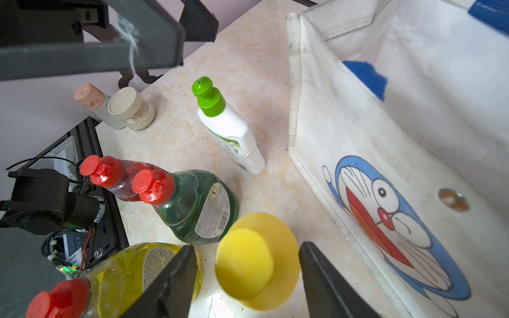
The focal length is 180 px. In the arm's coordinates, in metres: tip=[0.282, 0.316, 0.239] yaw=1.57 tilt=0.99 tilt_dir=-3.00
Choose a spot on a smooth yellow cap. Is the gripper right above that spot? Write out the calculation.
Smooth yellow cap: pixel (244, 261)
Where the gripper would land: (249, 254)
Gap right in the image ≈ 0.001 m
Gap up in the image ≈ -0.003 m
Image right, in the arm's axes = (cos(yaw), sin(yaw)) = (cos(1.57), sin(1.57)) = (0.001, 1.000)
Image up, in the arm's axes = (-sin(yaw), cos(yaw)) = (-1.000, 0.001)
Move = gap right · image right + gap up · image up = 0.001 · (0.001, 1.000) + (-0.003) · (-1.000, 0.001) = (0.003, 0.001) m
New position = tip + move = (0.282, 0.316) + (0.003, 0.001) = (0.285, 0.317) m
Distance to move = √(0.003² + 0.001²) = 0.003 m
Lined up (within 0.02 m)? 0.003 < 0.02, so yes
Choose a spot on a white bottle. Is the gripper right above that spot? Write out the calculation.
White bottle: pixel (228, 127)
Where the gripper would land: (249, 254)
Gap right in the image ≈ -0.042 m
Gap up in the image ≈ 0.136 m
Image right, in the arm's axes = (cos(yaw), sin(yaw)) = (cos(1.57), sin(1.57)) = (0.001, 1.000)
Image up, in the arm's axes = (-sin(yaw), cos(yaw)) = (-1.000, 0.001)
Move = gap right · image right + gap up · image up = -0.042 · (0.001, 1.000) + 0.136 · (-1.000, 0.001) = (-0.136, -0.042) m
New position = tip + move = (0.282, 0.316) + (-0.136, -0.042) = (0.146, 0.274) m
Distance to move = √((-0.136)² + (-0.042)²) = 0.142 m
Lined up (within 0.02 m)? 0.142 ≥ 0.02, so no
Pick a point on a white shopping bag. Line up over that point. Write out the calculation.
White shopping bag: pixel (400, 69)
Where the gripper would land: (249, 254)
Gap right in the image ≈ 0.173 m
Gap up in the image ≈ 0.190 m
Image right, in the arm's axes = (cos(yaw), sin(yaw)) = (cos(1.57), sin(1.57)) = (0.001, 1.000)
Image up, in the arm's axes = (-sin(yaw), cos(yaw)) = (-1.000, 0.001)
Move = gap right · image right + gap up · image up = 0.173 · (0.001, 1.000) + 0.190 · (-1.000, 0.001) = (-0.190, 0.173) m
New position = tip + move = (0.282, 0.316) + (-0.190, 0.173) = (0.092, 0.489) m
Distance to move = √((-0.190)² + 0.173²) = 0.257 m
Lined up already (within 0.02 m)? 0.257 ≥ 0.02, so no
